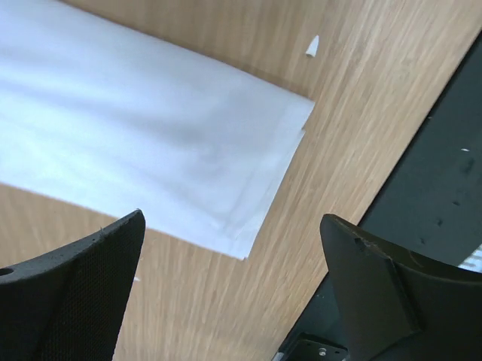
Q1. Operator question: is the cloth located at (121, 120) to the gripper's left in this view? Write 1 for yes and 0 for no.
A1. 1

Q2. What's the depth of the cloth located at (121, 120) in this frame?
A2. It's 265 millimeters away.

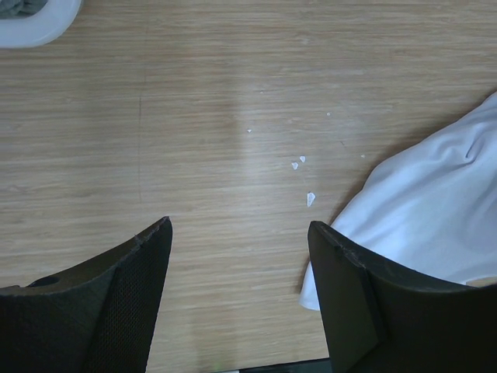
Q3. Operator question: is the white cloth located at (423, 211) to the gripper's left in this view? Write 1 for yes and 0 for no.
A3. 0

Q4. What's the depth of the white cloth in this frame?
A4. It's 339 millimeters away.

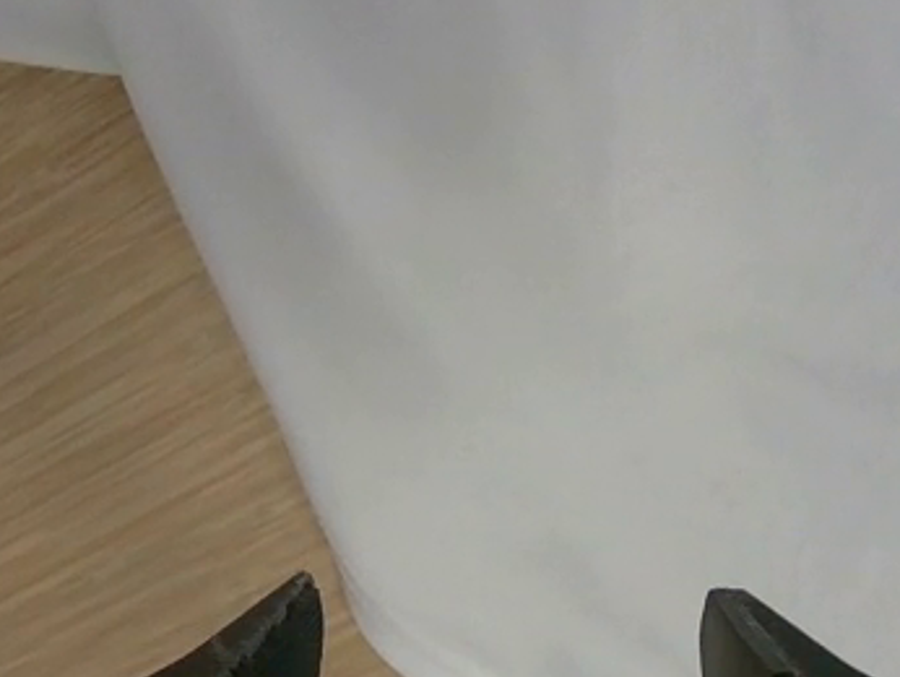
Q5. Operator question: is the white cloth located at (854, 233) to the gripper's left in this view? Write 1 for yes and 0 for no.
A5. 0

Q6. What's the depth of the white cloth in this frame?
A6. It's 229 millimeters away.

